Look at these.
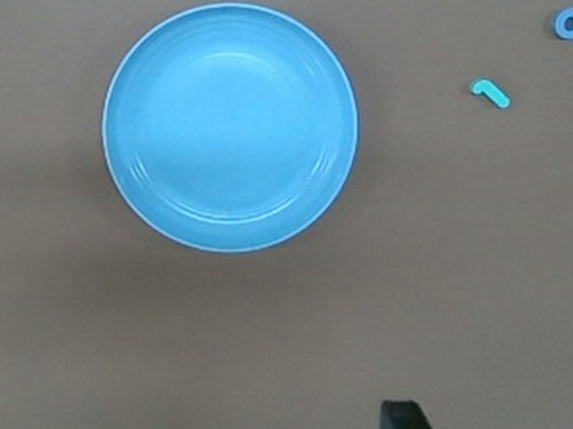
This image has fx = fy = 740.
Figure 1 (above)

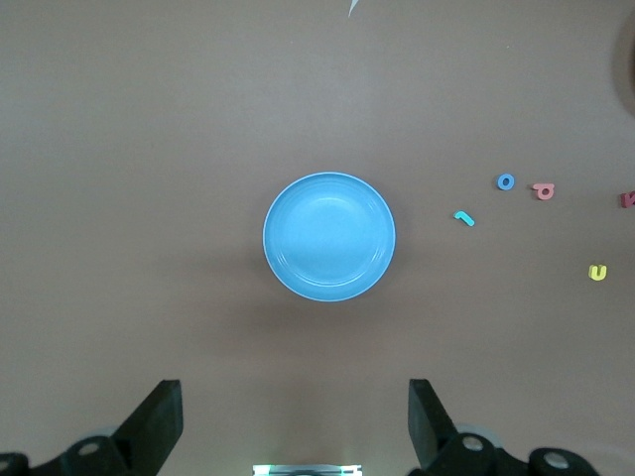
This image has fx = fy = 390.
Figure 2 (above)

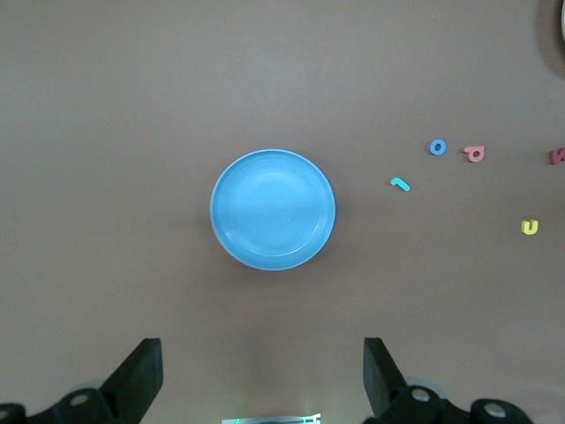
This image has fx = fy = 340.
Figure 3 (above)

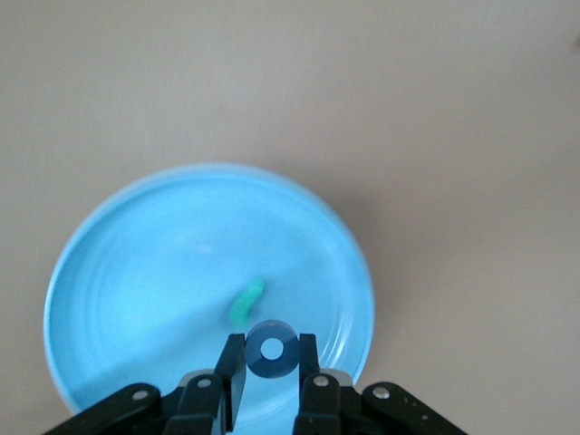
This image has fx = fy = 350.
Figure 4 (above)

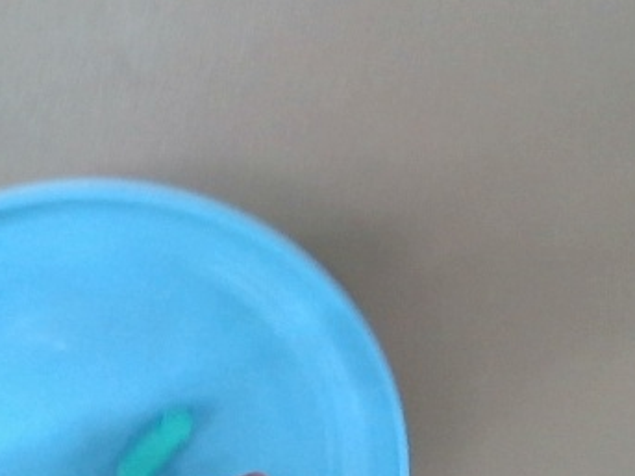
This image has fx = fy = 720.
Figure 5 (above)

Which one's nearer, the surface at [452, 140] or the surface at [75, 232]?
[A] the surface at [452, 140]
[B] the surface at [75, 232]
B

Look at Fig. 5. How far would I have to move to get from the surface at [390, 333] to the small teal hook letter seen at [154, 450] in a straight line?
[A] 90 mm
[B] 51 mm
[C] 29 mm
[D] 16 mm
A

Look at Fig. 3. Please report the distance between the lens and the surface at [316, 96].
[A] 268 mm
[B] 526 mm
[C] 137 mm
B

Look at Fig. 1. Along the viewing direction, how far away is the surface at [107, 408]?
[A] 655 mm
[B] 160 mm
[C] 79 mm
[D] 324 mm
A

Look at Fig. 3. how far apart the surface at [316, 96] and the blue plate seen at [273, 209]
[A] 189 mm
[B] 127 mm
A

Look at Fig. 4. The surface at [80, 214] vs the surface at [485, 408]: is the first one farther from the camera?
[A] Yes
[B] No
B

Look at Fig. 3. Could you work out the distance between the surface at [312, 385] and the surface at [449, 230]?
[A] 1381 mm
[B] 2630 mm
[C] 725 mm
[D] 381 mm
D

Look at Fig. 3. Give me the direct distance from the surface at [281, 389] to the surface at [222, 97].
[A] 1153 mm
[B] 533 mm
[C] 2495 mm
B

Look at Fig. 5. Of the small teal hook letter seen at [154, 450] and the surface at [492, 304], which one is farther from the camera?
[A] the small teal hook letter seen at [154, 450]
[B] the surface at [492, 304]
B

